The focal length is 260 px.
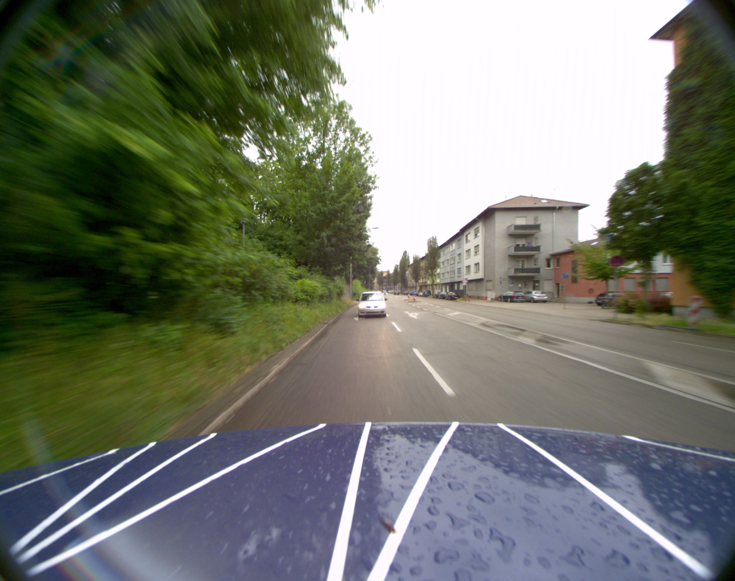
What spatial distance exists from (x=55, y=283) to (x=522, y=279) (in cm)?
4181

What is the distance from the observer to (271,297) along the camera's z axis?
10477mm

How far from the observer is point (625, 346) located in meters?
7.49

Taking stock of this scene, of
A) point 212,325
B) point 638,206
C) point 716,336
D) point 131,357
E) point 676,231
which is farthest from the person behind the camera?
point 676,231

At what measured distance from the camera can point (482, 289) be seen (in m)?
41.5

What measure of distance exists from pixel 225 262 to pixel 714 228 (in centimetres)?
1968

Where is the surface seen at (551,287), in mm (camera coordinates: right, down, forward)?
(25572, -824, 36135)

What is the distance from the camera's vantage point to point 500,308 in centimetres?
2481

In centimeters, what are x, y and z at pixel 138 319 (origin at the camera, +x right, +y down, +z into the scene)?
(-446, 51, 500)

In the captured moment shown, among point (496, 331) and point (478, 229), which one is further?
point (478, 229)

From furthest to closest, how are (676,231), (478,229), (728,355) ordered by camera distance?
(478,229) > (676,231) > (728,355)

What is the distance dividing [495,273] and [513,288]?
3.20m

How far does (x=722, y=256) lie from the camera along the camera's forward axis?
11455mm

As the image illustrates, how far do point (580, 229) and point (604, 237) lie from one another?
29.6 m

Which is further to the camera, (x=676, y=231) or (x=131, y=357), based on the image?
(x=676, y=231)

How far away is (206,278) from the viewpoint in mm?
5079

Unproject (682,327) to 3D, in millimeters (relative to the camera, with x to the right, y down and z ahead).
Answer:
(12768, 1392, 10521)

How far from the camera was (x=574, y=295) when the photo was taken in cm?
3263

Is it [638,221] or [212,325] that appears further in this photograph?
[638,221]

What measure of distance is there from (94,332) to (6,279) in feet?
3.25

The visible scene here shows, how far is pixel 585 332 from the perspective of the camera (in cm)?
1012

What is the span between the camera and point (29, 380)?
2.73 metres

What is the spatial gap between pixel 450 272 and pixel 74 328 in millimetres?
60872
